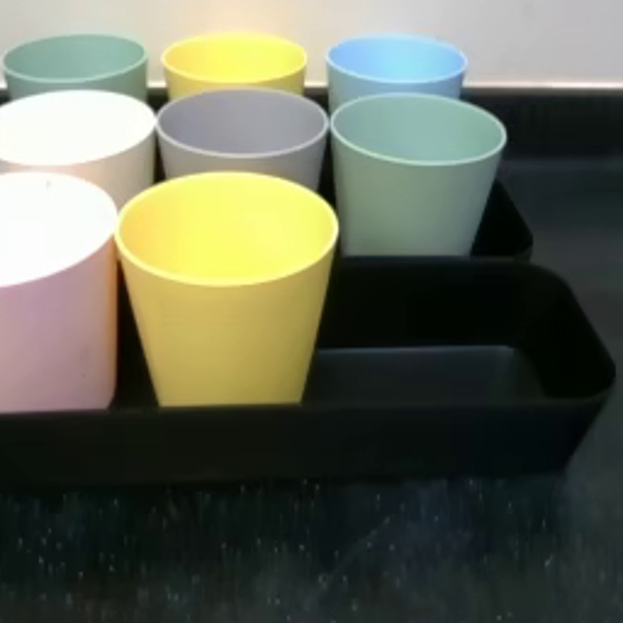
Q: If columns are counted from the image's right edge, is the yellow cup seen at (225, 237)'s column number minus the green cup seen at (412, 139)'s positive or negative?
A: positive
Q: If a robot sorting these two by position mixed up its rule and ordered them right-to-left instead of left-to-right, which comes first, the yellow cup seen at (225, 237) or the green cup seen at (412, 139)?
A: the green cup
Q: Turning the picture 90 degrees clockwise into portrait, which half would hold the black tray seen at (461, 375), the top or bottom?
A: bottom
